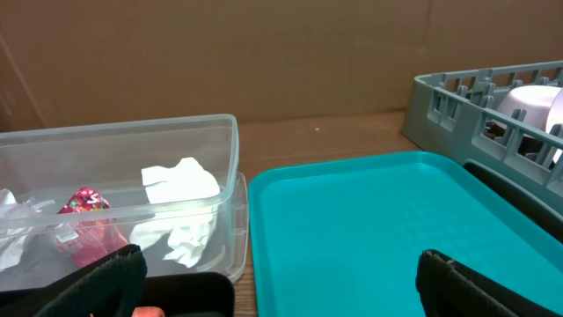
Report the depth value at the brown cardboard wall at (x=263, y=53). Measure in inches. Digits only.

21.6

Report the depth value at the surface at (x=537, y=106). Measure in inches. Digits only.

15.4

Report the depth value at the surface at (x=25, y=125). Measure in inches. Digits only.

23.3

